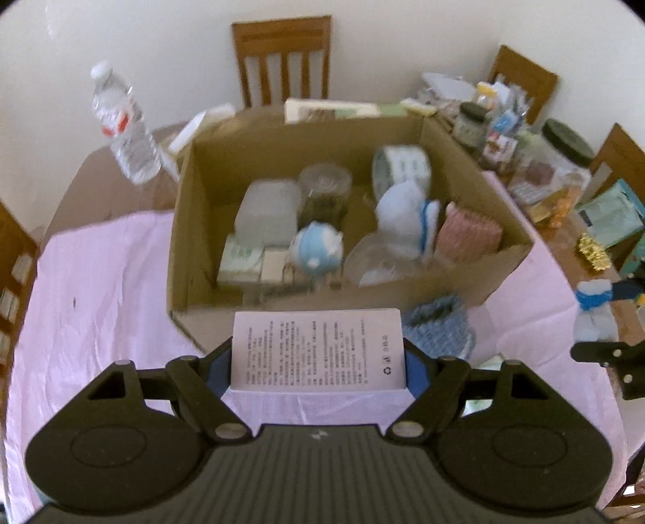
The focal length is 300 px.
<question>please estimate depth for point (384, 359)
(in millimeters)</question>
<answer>120 mm.</answer>
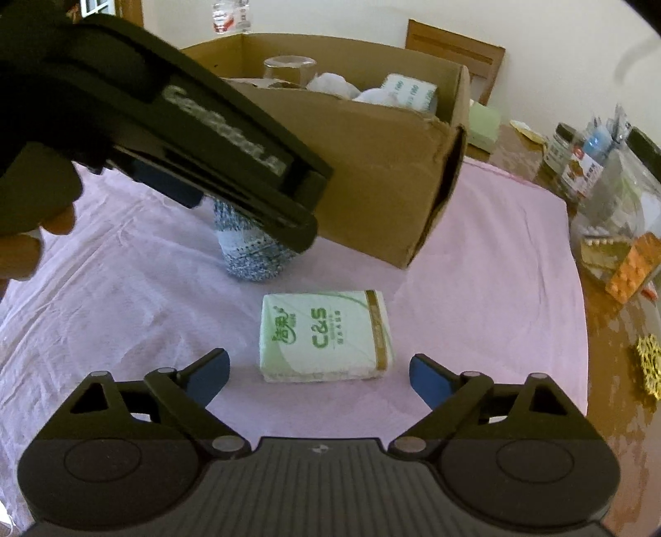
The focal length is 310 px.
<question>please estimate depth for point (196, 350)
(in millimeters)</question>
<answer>152 mm.</answer>
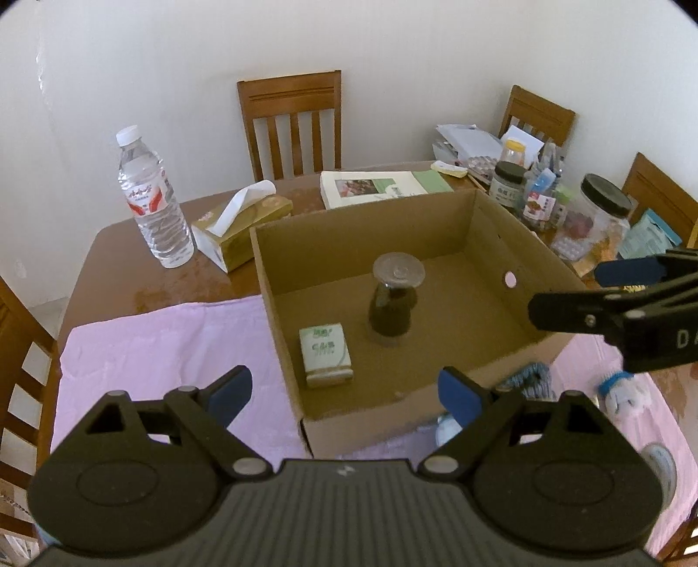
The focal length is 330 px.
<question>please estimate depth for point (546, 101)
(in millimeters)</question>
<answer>921 mm.</answer>
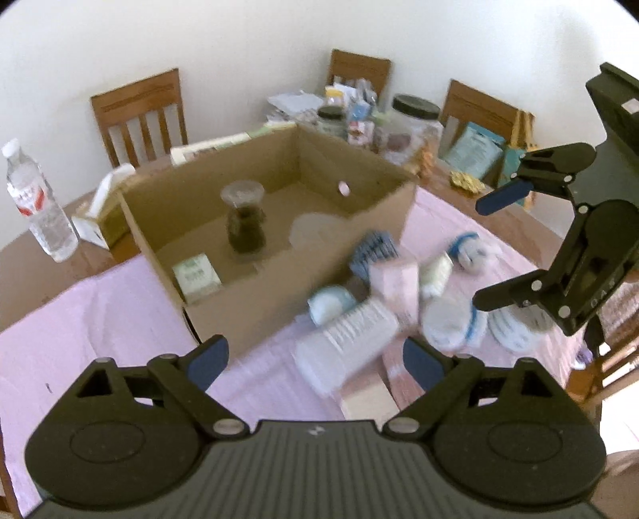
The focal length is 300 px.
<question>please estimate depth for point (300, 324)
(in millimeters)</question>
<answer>287 mm.</answer>
